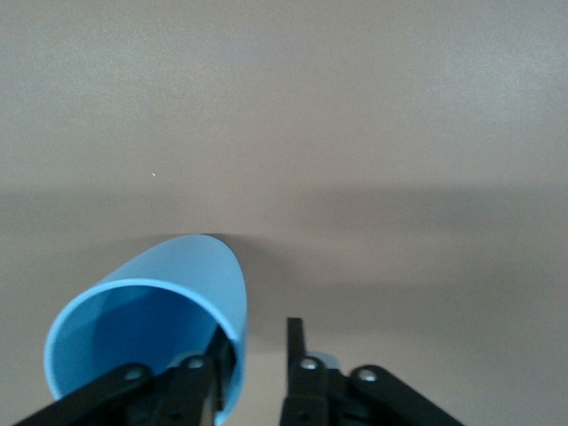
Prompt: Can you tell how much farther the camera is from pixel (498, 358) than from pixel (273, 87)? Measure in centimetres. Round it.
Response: 4 cm farther.

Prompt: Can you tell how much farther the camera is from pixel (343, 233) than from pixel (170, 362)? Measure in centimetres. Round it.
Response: 4 cm farther.

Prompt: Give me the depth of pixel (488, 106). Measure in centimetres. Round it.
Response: Depth: 21 cm.

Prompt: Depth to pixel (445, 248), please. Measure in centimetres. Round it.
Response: 24 cm or so.

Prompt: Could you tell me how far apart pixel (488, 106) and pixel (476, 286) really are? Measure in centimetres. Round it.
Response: I get 12 cm.

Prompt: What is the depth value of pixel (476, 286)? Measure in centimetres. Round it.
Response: The camera is 24 cm from pixel (476, 286).

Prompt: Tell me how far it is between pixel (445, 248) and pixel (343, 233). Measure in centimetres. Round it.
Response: Best guess: 7 cm.

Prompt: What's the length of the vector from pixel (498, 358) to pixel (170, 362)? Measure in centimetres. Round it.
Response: 23 cm or so.

